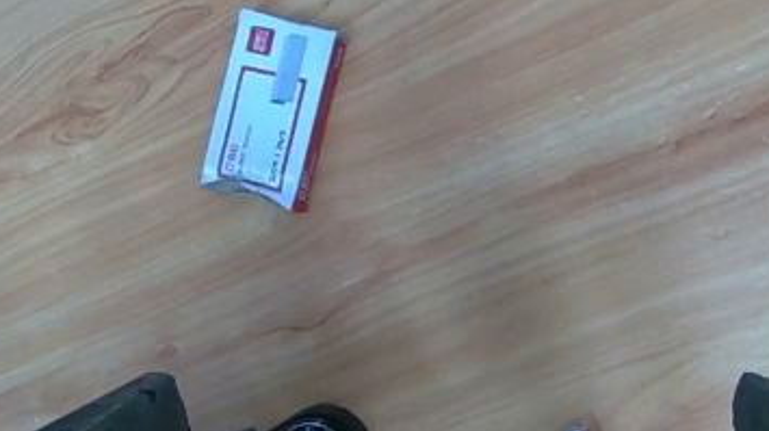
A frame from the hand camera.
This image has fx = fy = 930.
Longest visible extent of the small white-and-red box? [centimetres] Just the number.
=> 6.5
